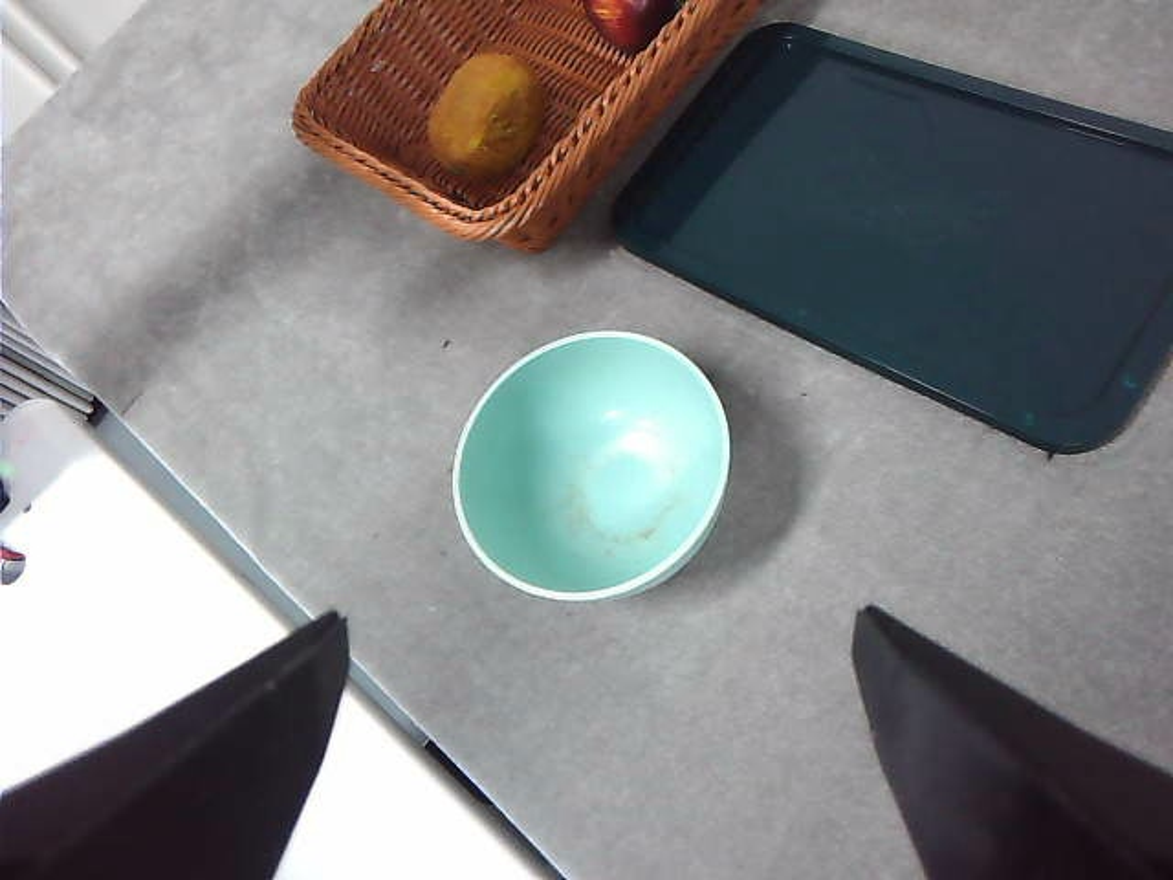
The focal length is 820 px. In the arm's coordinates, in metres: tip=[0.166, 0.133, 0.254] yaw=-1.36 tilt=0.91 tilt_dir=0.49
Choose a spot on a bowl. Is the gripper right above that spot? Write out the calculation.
Bowl: at (592, 453)
Spot straight below the gripper: (796, 790)
Gap right in the image ≈ -0.080 m
Gap up in the image ≈ 0.150 m
Image right, in the arm's axes = (cos(yaw), sin(yaw)) = (cos(-1.36), sin(-1.36)) = (0.209, -0.978)
Image up, in the arm's axes = (-sin(yaw), cos(yaw)) = (0.978, 0.209)
Move = gap right × image right + gap up × image up = -0.080 × (0.209, -0.978) + 0.150 × (0.978, 0.209) = (0.130, 0.110) m
Goal = tip + move = (0.166, 0.133) + (0.130, 0.110) = (0.296, 0.243) m
Distance to move = √(0.130² + 0.110²) = 0.170 m
Lined up (within 0.02 m)? 0.170 ≥ 0.02, so no
